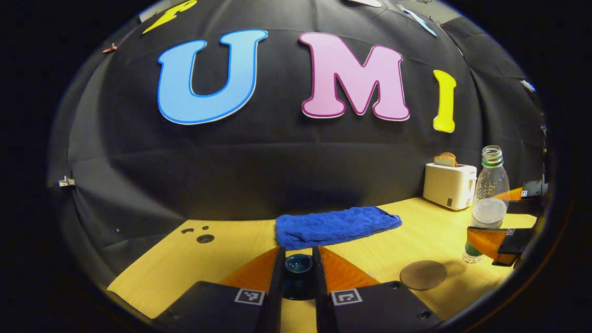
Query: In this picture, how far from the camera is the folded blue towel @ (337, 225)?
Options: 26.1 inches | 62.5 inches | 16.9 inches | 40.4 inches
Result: 16.9 inches
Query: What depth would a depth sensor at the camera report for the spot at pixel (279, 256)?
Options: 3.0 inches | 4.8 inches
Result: 4.8 inches
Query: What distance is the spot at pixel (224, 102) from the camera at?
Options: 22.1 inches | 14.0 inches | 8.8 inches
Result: 14.0 inches
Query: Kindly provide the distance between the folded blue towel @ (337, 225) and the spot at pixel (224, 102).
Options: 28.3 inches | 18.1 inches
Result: 18.1 inches
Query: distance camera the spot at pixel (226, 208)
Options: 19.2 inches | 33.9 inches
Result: 19.2 inches
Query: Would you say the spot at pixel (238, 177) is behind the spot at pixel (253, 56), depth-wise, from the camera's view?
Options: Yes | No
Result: Yes
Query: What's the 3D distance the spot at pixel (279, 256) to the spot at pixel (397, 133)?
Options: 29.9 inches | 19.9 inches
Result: 19.9 inches
